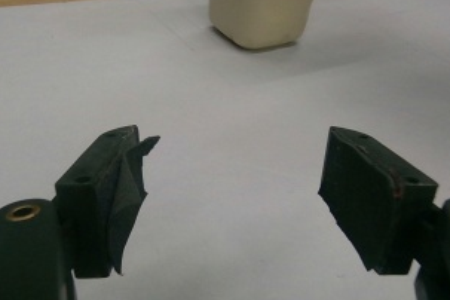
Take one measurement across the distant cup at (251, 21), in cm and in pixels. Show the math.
Physical size ≈ 9.3 cm
Edges: (211, 21), (306, 21)
Size in pixels = 306 - 211 = 95 px
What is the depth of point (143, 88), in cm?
25.4
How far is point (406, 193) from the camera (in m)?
0.07
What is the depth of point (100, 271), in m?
0.08
